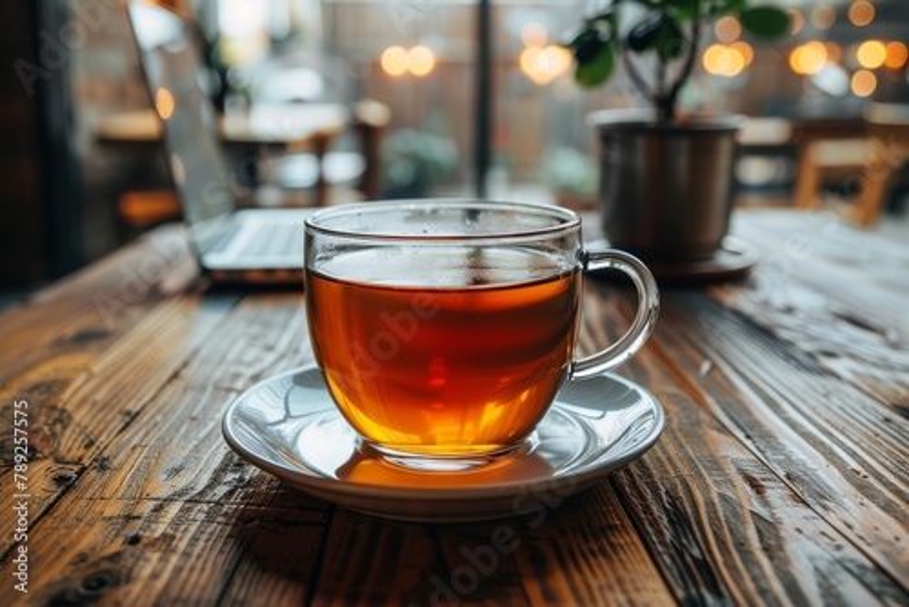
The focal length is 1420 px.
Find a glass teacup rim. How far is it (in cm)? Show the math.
Location: (384, 206)
Endpoints: (304, 224), (580, 220)
Apparent size = √((580 − 304)² + (224 − 220)²) = 276 px
Real size ≈ 9.7 cm
Depth = focal length × real size ÷ apparent size = 1420 × 9.7 ÷ 276 = 49.9 cm
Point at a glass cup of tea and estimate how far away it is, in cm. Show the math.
Location: (453, 320)
Endpoints: (311, 331), (657, 306)
Apparent size = √((657 − 311)² + (331 − 306)²) = 347 px
Real size ≈ 11.6 cm
Depth = focal length × real size ÷ apparent size = 1420 × 11.6 ÷ 347 = 47.5 cm
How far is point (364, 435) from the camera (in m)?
0.491
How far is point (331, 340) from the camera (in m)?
0.489
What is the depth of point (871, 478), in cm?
49.8
